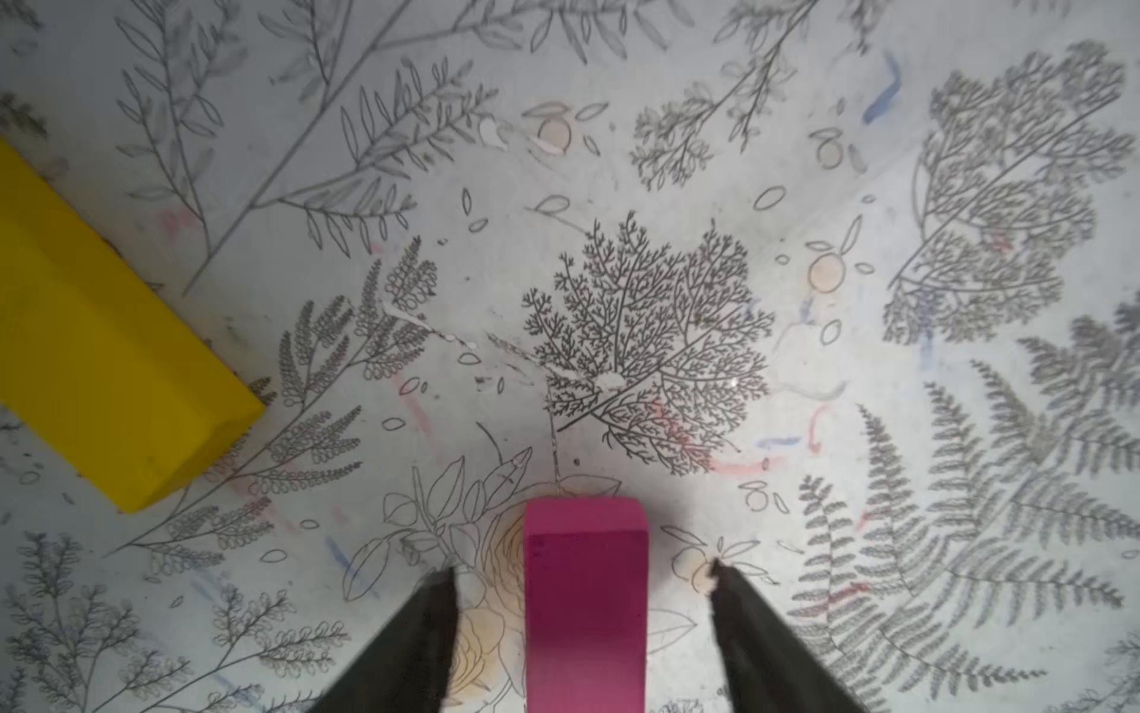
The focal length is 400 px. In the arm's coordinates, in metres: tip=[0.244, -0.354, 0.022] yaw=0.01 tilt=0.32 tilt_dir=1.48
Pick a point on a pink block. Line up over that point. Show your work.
Pink block: pixel (586, 605)
Spot straight below the gripper: (575, 586)
Error right in the image ≈ 0.002 m
Error up in the image ≈ 0.002 m
Image right, in the arm's axes = (cos(yaw), sin(yaw)) = (cos(0.01), sin(0.01)) = (1.000, 0.010)
Image up, in the arm's axes = (-sin(yaw), cos(yaw)) = (-0.010, 1.000)
Move = error right × image right + error up × image up = 0.002 × (1.000, 0.010) + 0.002 × (-0.010, 1.000) = (0.002, 0.002) m
Target = tip + move = (0.244, -0.354) + (0.002, 0.002) = (0.246, -0.352) m
Distance to move = √(0.002² + 0.002²) = 0.003 m
Lined up already (within 0.02 m)? 0.003 < 0.02, so yes
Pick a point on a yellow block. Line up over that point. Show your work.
Yellow block: pixel (104, 346)
Spot straight below the gripper: (575, 586)
Error right in the image ≈ -0.090 m
Error up in the image ≈ 0.055 m
Image right, in the arm's axes = (cos(yaw), sin(yaw)) = (cos(0.01), sin(0.01)) = (1.000, 0.010)
Image up, in the arm's axes = (-sin(yaw), cos(yaw)) = (-0.010, 1.000)
Move = error right × image right + error up × image up = -0.090 × (1.000, 0.010) + 0.055 × (-0.010, 1.000) = (-0.091, 0.054) m
Target = tip + move = (0.244, -0.354) + (-0.091, 0.054) = (0.153, -0.300) m
Distance to move = √((-0.091)² + 0.054²) = 0.106 m
Lined up already (within 0.02 m)? 0.106 ≥ 0.02, so no
